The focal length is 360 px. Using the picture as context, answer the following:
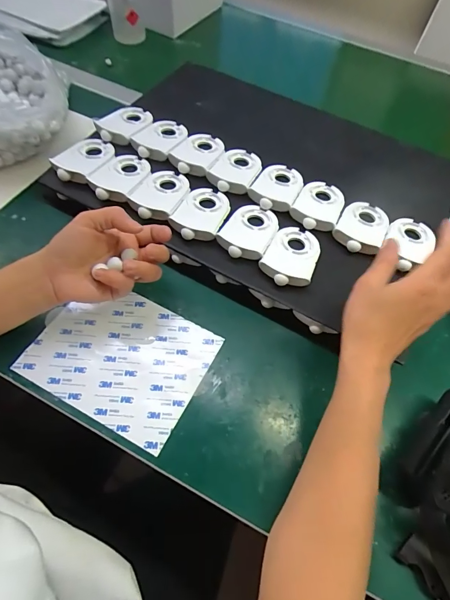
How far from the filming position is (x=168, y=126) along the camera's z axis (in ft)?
1.68

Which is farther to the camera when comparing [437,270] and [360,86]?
[360,86]

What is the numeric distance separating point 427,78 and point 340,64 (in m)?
0.30

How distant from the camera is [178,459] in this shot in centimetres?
33.4

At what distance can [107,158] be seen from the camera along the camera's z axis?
47.3 cm

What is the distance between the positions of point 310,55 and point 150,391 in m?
1.04

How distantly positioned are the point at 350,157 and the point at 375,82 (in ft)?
3.13

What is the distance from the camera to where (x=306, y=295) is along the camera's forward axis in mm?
408

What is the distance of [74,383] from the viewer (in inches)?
14.24

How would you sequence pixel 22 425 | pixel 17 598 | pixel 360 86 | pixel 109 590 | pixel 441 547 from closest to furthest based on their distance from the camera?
1. pixel 17 598
2. pixel 441 547
3. pixel 109 590
4. pixel 22 425
5. pixel 360 86

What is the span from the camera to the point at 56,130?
0.48 m

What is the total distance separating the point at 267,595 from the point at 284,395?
0.16 m

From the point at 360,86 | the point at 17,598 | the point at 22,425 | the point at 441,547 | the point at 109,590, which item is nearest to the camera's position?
the point at 17,598

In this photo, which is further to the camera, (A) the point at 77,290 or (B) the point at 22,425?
(B) the point at 22,425

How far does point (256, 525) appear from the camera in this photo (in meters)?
0.31

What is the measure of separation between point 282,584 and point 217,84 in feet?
2.04

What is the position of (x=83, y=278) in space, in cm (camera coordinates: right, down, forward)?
(-13.4, -2.1, 34.5)

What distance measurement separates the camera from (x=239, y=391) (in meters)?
0.37

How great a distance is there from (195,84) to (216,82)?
0.03 meters

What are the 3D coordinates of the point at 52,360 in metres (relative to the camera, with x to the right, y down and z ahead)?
(-0.175, 0.062, 0.370)

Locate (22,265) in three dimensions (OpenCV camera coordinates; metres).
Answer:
(-0.188, -0.032, 0.338)

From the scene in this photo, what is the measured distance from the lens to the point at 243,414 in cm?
35.8

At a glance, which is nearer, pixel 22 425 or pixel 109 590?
pixel 109 590
